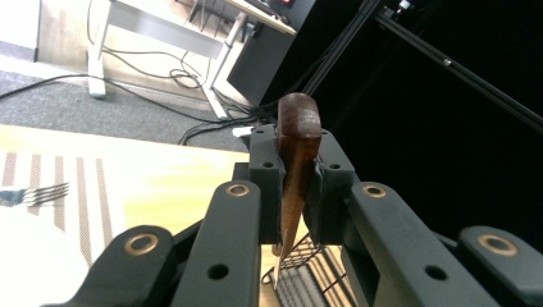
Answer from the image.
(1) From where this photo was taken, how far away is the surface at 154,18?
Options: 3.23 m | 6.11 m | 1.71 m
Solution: 1.71 m
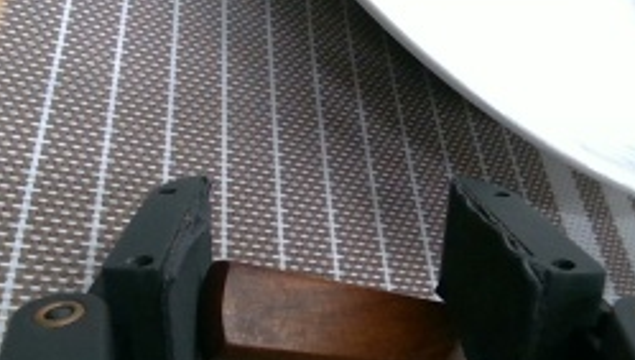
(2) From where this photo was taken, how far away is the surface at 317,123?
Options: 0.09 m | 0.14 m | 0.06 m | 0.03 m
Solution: 0.14 m
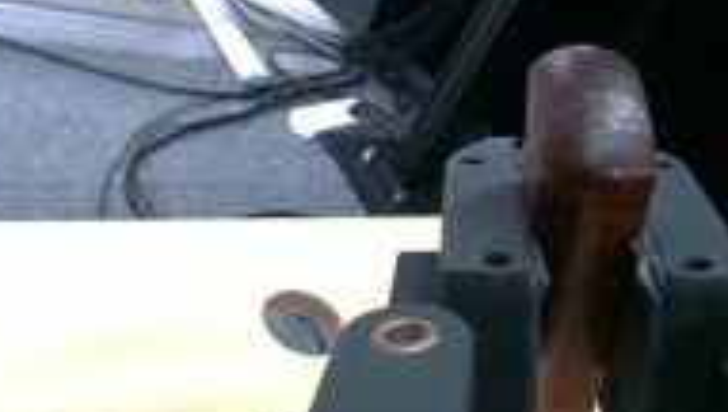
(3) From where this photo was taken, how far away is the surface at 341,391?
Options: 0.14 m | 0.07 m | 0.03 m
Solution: 0.07 m
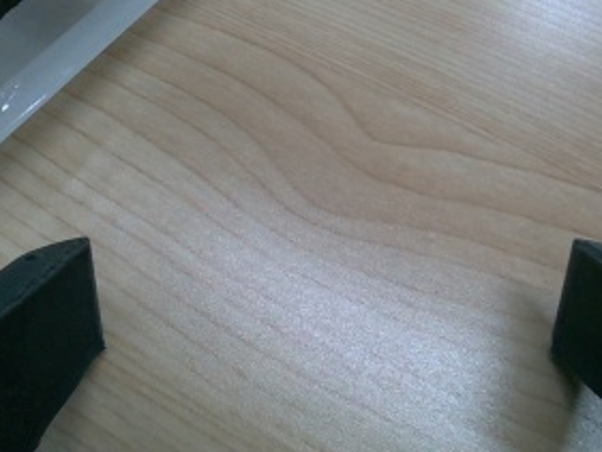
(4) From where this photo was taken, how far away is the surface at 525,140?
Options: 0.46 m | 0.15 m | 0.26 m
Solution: 0.15 m
